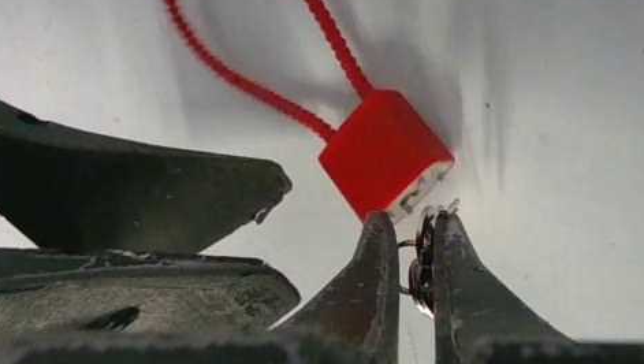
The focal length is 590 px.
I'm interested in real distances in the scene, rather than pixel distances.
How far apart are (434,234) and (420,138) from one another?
5.4 cm

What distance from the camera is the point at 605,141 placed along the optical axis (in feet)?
0.492

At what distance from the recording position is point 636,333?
6.07 inches

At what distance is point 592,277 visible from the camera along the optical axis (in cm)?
15.9

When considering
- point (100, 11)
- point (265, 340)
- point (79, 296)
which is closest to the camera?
point (265, 340)

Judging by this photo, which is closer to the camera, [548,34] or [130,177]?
[548,34]

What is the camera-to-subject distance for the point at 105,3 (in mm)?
278

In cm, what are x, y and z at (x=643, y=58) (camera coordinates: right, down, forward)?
(8.3, -3.2, 14.0)

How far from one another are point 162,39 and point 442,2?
5.24 inches

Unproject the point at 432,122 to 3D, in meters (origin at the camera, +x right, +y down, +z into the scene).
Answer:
(0.035, -0.019, 0.183)

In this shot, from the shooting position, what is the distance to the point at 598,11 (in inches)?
5.69

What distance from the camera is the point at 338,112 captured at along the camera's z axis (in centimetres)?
20.6

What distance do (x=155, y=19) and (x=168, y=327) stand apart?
0.156 meters

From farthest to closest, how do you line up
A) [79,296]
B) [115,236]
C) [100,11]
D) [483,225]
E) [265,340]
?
[100,11], [115,236], [483,225], [79,296], [265,340]

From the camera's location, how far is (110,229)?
0.202m

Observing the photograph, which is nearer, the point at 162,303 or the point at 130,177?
the point at 162,303

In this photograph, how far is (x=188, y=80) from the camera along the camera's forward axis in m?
0.253

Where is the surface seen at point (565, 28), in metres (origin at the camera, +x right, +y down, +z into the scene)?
(0.066, -0.042, 0.151)

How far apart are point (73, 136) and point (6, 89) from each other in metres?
0.183

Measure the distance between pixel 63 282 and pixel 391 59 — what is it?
0.111 m

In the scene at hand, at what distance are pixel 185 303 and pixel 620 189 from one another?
11.4 centimetres

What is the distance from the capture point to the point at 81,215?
0.199m

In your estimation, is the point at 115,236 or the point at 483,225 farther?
the point at 115,236
